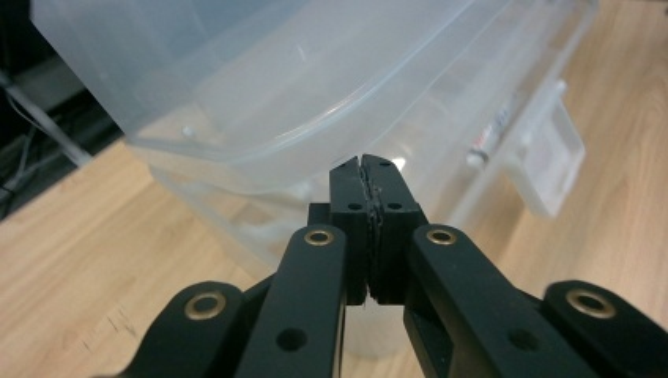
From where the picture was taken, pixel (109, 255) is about 295mm away.
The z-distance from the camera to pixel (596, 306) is 59mm.
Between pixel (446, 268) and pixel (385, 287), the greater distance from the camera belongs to pixel (385, 287).
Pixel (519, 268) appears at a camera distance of 236mm.
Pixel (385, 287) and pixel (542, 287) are 190mm apart.
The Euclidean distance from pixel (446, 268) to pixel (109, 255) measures 319mm.
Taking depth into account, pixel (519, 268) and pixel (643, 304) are 70mm apart.
